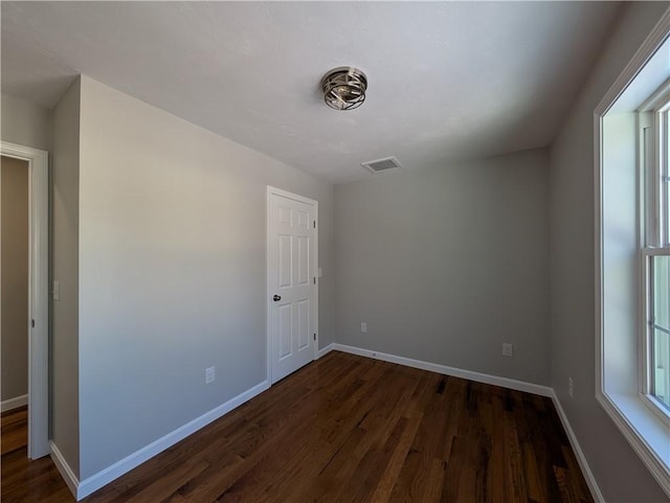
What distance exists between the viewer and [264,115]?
6.49 feet

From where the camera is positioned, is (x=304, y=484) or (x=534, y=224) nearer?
(x=304, y=484)

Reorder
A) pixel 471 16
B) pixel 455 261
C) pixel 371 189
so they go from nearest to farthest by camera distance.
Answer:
pixel 471 16 < pixel 455 261 < pixel 371 189

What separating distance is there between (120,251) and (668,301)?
2.89 metres

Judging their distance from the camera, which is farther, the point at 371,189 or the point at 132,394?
the point at 371,189

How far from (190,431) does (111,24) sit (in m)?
2.57

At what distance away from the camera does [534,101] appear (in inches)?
71.5

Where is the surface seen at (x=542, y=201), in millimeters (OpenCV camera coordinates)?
(2000, -484, 2580)

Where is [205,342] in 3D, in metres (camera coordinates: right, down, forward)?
(-1.06, 0.75, 2.21)

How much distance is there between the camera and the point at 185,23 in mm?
1192

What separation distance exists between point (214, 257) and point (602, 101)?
2686 millimetres

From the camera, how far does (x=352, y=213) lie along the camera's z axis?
12.3 feet

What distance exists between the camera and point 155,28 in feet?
4.00

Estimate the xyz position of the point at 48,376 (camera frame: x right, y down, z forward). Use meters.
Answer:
(-1.94, 0.85, 1.81)

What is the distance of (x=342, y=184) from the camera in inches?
150

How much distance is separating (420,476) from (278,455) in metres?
0.94

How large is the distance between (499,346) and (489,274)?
29.5 inches

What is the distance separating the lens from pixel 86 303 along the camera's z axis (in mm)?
1556

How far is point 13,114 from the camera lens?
1.69 meters

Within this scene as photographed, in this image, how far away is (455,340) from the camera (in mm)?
2994

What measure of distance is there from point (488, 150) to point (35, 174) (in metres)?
3.64

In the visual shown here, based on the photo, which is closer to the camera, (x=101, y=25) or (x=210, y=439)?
(x=101, y=25)

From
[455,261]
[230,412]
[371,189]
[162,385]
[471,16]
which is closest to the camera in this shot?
[471,16]
